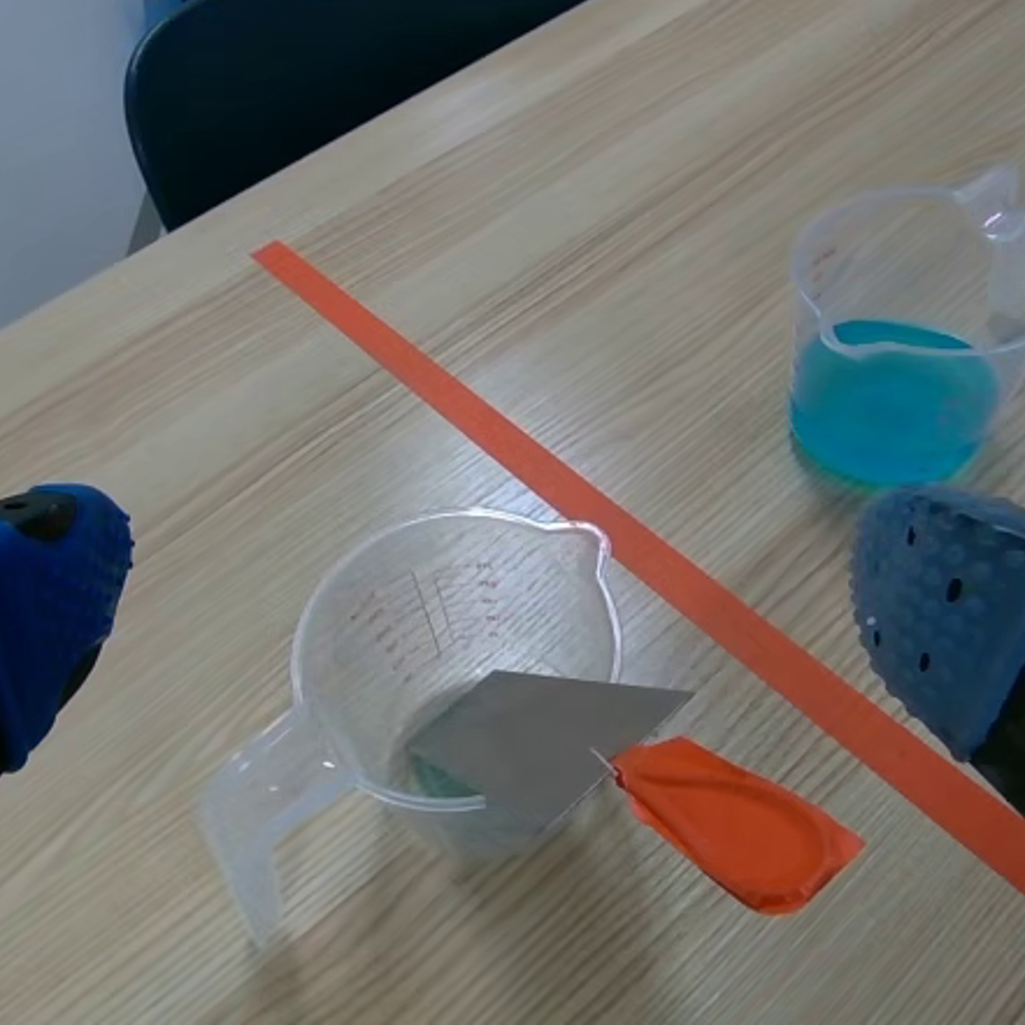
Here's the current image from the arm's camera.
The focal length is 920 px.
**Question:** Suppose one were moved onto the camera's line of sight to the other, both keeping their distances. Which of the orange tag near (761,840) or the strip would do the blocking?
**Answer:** the orange tag

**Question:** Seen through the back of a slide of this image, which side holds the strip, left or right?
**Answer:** left

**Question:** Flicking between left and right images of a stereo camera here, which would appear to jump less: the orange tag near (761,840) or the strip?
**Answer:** the strip

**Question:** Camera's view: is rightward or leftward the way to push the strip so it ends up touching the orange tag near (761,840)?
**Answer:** leftward

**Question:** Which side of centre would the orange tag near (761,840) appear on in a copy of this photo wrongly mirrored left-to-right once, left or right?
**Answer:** left

